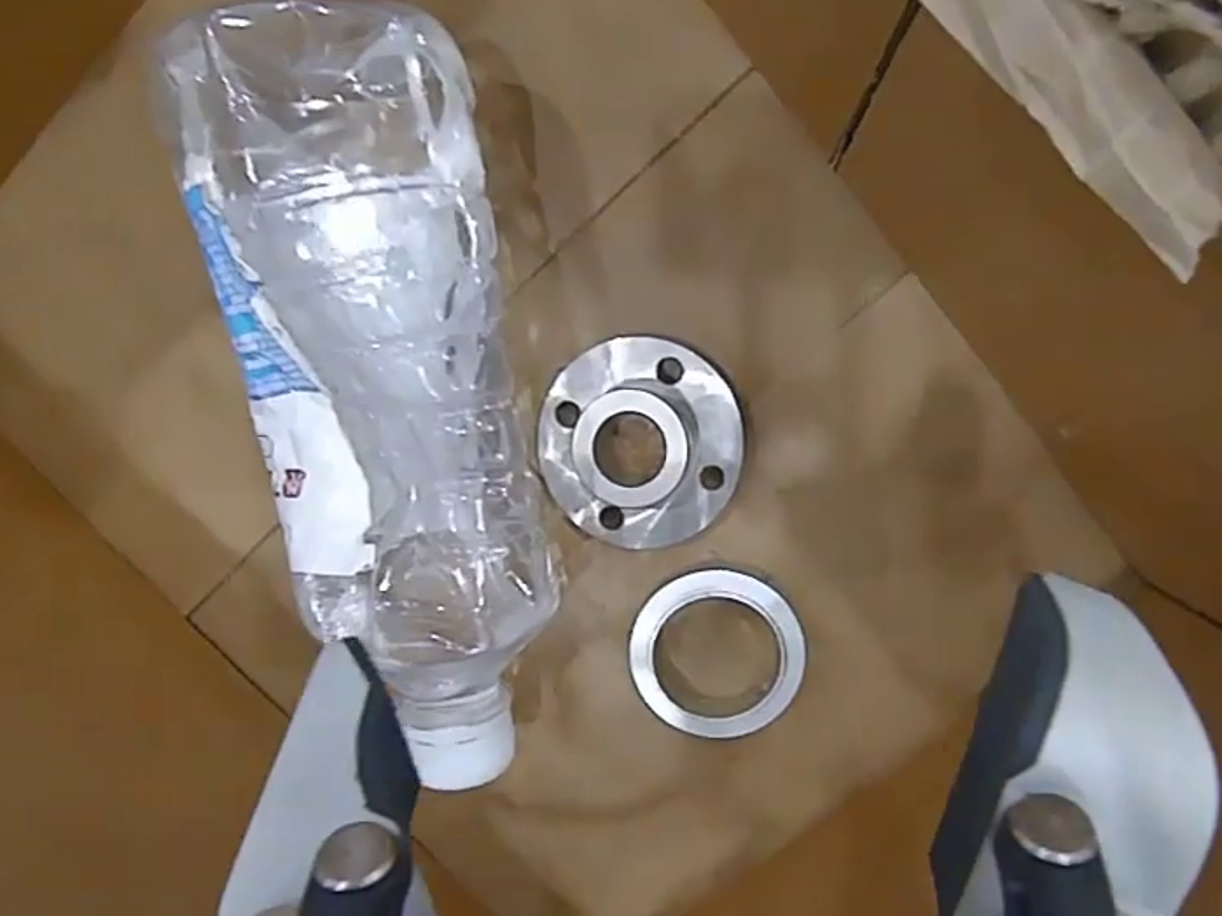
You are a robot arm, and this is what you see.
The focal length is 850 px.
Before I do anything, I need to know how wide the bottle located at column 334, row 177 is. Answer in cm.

6.1 centimeters

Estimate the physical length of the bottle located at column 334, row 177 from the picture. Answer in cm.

18.3 centimeters

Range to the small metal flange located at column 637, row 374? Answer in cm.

22.5 centimeters

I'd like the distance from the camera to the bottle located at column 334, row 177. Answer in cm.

16.9 centimeters

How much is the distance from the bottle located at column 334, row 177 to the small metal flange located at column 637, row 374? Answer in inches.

3.3 inches

